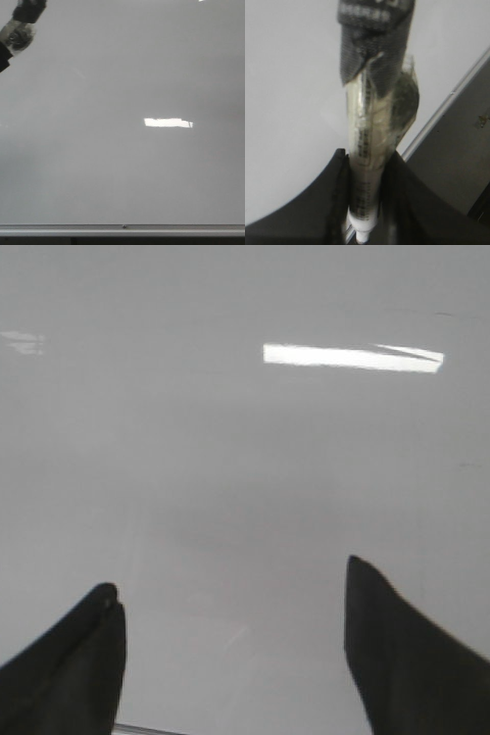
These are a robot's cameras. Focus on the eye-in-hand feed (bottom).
tool tip to the whiteboard at x=231, y=449, distance please

around 26.1 centimeters

